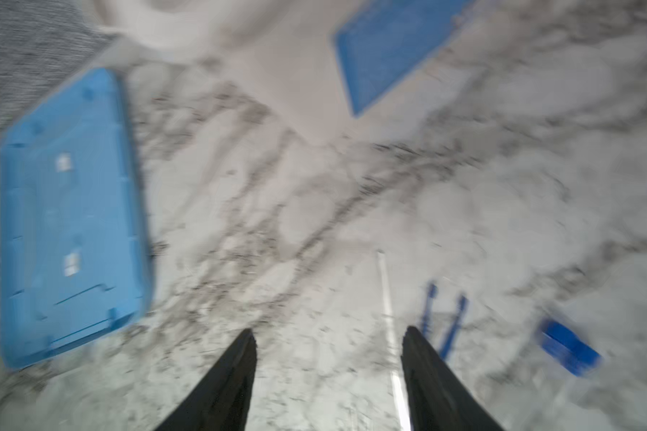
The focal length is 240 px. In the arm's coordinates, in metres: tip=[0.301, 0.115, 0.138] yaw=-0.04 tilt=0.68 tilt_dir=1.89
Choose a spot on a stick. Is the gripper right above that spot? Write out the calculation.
Stick: pixel (387, 310)
Where the gripper would land: (361, 290)
Gap right in the image ≈ 0.022 m
Gap up in the image ≈ -0.014 m
Image right, in the arm's axes = (cos(yaw), sin(yaw)) = (cos(-0.04), sin(-0.04)) = (0.999, -0.040)
Image up, in the arm's axes = (-sin(yaw), cos(yaw)) = (0.040, 0.999)
Move = gap right × image right + gap up × image up = 0.022 × (0.999, -0.040) + (-0.014) × (0.040, 0.999) = (0.021, -0.015) m
Goal = tip + move = (0.301, 0.115) + (0.021, -0.015) = (0.322, 0.100) m
Distance to move = √(0.021² + (-0.015)²) = 0.026 m
Lined up (within 0.02 m)? 0.026 ≥ 0.02, so no
